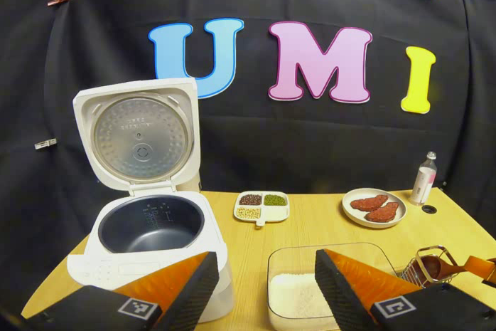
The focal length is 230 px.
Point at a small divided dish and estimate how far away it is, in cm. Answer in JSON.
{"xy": [261, 206], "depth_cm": 66.6}
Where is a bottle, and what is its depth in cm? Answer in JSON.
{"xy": [426, 177], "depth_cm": 57.0}
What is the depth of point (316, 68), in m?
0.69
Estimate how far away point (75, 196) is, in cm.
71.9
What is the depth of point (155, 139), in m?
0.42
